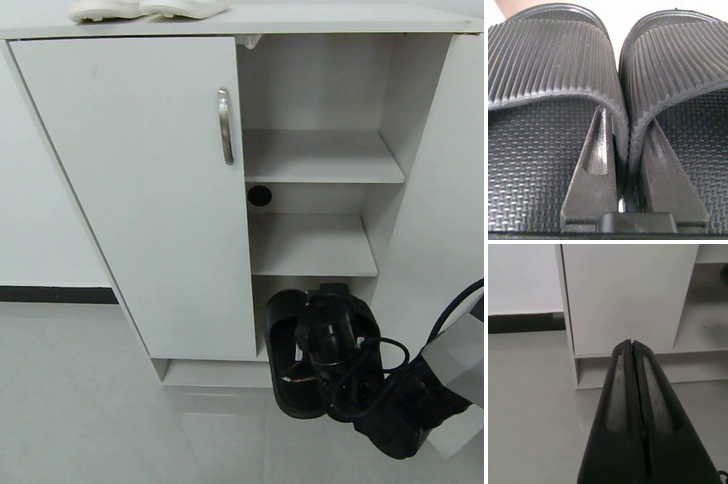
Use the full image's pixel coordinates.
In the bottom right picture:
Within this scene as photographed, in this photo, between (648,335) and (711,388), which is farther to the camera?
(711,388)

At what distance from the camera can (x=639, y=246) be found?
42.6cm

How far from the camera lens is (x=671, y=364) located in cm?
74.9

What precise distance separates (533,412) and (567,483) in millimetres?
192

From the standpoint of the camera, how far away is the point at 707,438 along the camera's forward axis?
63.0 cm

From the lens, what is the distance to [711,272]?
2.421 ft

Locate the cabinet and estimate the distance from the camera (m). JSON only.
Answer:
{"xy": [627, 276], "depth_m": 0.464}

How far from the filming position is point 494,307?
749mm

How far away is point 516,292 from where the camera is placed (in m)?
0.725

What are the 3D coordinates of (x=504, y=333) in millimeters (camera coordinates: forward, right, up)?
(800, -311, 92)

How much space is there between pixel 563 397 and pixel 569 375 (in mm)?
69

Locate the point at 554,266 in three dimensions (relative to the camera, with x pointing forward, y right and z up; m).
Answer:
(0.683, -0.139, 0.251)

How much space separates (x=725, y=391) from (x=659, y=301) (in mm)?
359

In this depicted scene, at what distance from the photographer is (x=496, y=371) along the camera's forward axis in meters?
0.724

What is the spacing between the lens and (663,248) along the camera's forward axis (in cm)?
43.3

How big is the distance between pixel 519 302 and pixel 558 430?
37.7 cm

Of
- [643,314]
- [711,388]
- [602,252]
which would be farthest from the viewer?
[711,388]
